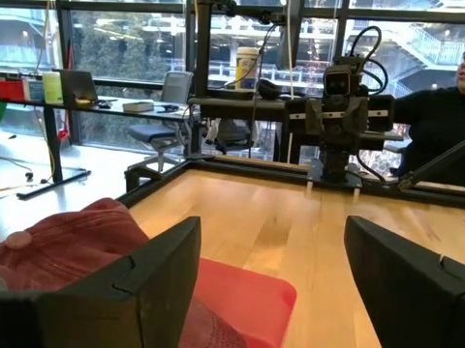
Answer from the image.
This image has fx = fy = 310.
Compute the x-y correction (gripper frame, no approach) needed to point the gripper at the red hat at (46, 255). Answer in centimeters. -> 17.9 centimeters left, then 9.8 centimeters down
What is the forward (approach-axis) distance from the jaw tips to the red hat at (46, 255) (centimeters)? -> 12.8 centimeters
